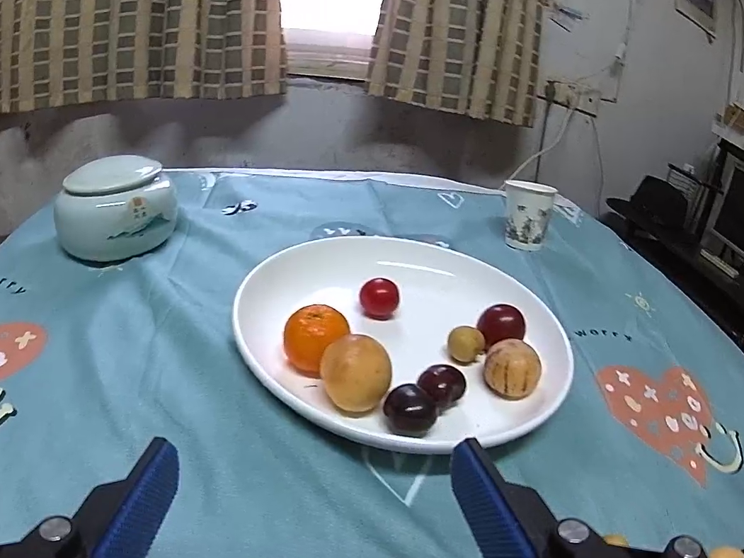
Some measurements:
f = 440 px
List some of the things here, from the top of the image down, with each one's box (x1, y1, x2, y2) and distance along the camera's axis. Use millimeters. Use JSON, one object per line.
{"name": "paper cup", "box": [505, 180, 558, 251], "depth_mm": 479}
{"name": "white plate", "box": [232, 237, 574, 454], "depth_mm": 386}
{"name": "red cherry tomato", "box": [360, 278, 400, 319], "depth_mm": 337}
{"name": "orange fruit", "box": [283, 304, 350, 377], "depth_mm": 272}
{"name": "dark cherry", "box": [476, 304, 526, 349], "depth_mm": 304}
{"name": "dark cherry", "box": [416, 364, 467, 411], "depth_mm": 257}
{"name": "dark cherry", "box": [383, 384, 437, 435], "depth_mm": 238}

